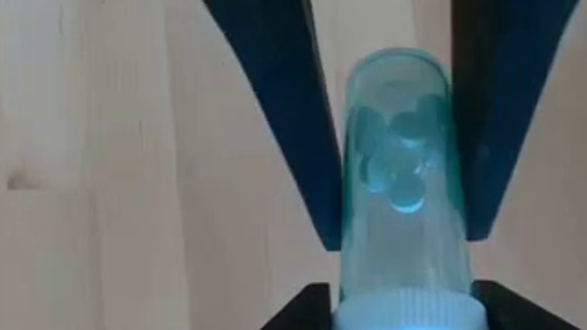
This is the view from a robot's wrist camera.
Check if point (26, 65) is closer to camera than point (287, 26). No
What's the straight distance from point (11, 266) over to point (221, 268) in mm? Tell me briefly. As the crow flies, point (11, 266) to point (221, 268) is 115 millimeters.
what is distance of point (11, 266) to the camera
(Unit: mm) Tell me briefly. Point (11, 266) sits 331 millimeters from the camera.
Looking at this photo, what's the depth of point (30, 92) in mm? Tell me briefly. Measured from the camera, point (30, 92) is 342 millimeters away.
